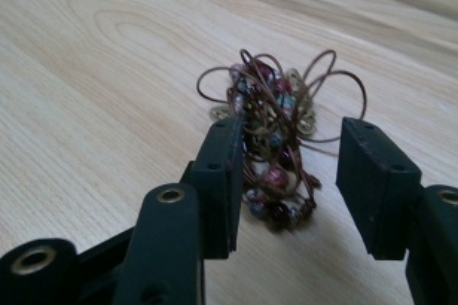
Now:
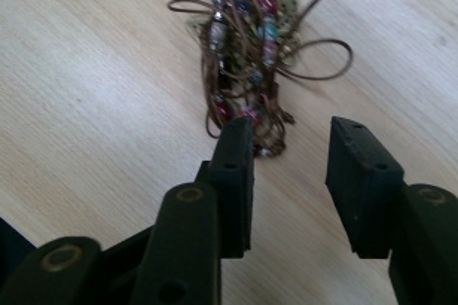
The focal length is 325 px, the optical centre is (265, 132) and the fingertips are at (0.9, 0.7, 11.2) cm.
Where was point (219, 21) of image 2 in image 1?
[241, 92]
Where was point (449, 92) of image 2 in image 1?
out of view
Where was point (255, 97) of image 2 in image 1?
[277, 159]
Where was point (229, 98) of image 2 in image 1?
[253, 162]
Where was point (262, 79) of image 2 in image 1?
[283, 140]
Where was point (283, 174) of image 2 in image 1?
[317, 245]
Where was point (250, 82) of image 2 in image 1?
[271, 143]
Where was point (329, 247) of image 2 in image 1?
out of view
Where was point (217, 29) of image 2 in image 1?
[239, 97]
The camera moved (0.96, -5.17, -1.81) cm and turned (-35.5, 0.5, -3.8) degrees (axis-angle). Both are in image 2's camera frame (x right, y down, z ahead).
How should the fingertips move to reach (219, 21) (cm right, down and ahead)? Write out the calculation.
In image 1: (241, 92)
Lens distortion: small
Without the rotation = (241, 92) rotated by (35.5, -0.5, 3.8) degrees = (241, -169)
Shift in y = -169 − 21 = -190 px
Pixels from centre = -169 − 132 = -301 px
Depth = (focal length × move down − pixels from centre × move ahead) ÷ shift = (325 × (-5.17) − (-301) × (-1.81)) ÷ (-190) = (-1680.25 − 544.81) ÷ (-190) = -2225.06 ÷ (-190) = 11.7 cm
Right of the camera = (x − centre x) × depth ÷ focal length = (219 − 265) × 11.7 ÷ 325 = -1.7 cm
Down from the camera = (y − centre y) × depth ÷ focal length = (21 − 132) × 11.7 ÷ 325 = -4.0 cm
Offset = (right, down, depth) − fingertips = (-1.7, -4.0, 11.7) − (0.9, 0.7, 11.2) = (-2.6, -4.7, 0.5) cm
Between the fingers? no
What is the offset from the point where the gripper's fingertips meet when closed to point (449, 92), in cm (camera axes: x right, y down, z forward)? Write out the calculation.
In image 1: out of view, so can't triangulate
Depth ≈ 13.3 cm
Right of the camera = (x − centre x) × depth ÷ focal length = (449 − 265) × 13.3 ÷ 325 = 7.5 cm
Down from the camera = (y − centre y) × depth ÷ focal length = (92 − 132) × 13.3 ÷ 325 = -1.6 cm
Offset = (right, down, depth) − fingertips = (7.5, -1.6, 13.3) − (0.9, 0.7, 11.2) = (6.6, -2.3, 2.1) cm
Between the fingers? no
